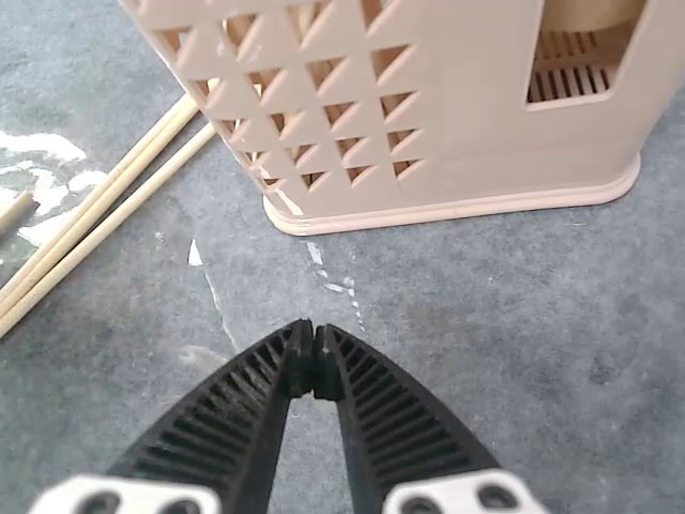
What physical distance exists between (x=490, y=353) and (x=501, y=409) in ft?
0.060

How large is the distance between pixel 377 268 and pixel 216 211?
0.255ft

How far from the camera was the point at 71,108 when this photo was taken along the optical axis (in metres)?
0.258

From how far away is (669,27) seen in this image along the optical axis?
0.111 metres

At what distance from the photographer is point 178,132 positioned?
23.6cm

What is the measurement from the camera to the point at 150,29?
4.25 inches

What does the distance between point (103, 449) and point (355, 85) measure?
0.512 feet

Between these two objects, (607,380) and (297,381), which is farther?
(607,380)

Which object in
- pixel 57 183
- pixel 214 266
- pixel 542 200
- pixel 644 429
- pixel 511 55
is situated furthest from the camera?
pixel 57 183

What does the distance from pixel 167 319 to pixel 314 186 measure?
8.3 centimetres

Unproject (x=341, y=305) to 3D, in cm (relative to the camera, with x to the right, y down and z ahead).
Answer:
(-0.4, 1.8, 18.2)

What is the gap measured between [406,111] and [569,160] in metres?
0.063

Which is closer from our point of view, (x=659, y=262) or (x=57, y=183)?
(x=659, y=262)

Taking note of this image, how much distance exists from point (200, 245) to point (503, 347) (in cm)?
12.8

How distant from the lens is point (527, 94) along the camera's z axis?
0.450 feet

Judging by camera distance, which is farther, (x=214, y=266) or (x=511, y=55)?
(x=214, y=266)

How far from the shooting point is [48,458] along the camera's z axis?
0.180m

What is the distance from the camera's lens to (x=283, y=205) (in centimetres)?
18.3

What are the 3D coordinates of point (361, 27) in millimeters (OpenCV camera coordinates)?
(2, -51, 108)

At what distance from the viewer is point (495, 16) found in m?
0.107

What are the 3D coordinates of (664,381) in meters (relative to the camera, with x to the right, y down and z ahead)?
(0.097, 0.039, 0.151)

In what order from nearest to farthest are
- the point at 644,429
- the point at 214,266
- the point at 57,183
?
1. the point at 644,429
2. the point at 214,266
3. the point at 57,183

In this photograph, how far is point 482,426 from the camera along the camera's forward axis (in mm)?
156
